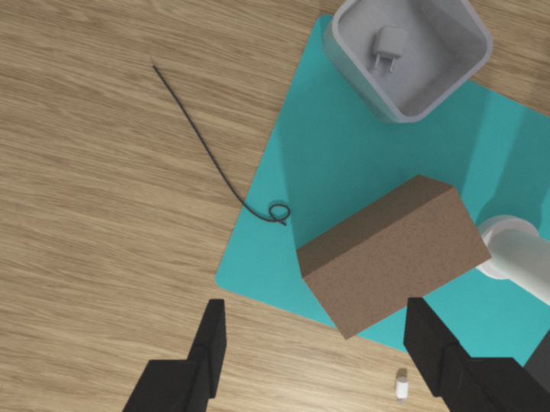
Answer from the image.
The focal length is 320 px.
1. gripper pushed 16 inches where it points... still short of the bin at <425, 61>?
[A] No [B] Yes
A
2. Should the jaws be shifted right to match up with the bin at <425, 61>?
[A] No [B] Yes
B
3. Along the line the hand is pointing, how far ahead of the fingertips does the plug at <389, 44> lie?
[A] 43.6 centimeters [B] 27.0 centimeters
B
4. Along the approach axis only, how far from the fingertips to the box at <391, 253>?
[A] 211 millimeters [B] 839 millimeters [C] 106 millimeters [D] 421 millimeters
A
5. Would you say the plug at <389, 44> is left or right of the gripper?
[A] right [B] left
A
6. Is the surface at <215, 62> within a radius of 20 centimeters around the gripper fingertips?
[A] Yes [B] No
B
